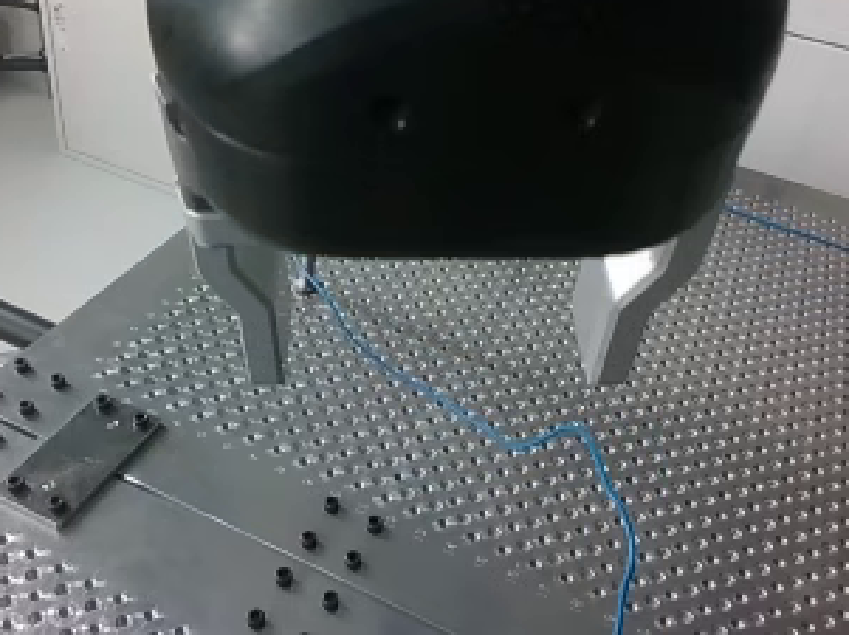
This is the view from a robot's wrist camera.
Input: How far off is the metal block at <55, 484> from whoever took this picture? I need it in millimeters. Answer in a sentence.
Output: From where the picture was taken, the metal block at <55, 484> is about 520 mm away.
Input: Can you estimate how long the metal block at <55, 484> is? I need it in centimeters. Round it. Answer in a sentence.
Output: The maximum extent of the metal block at <55, 484> is roughly 10 cm.
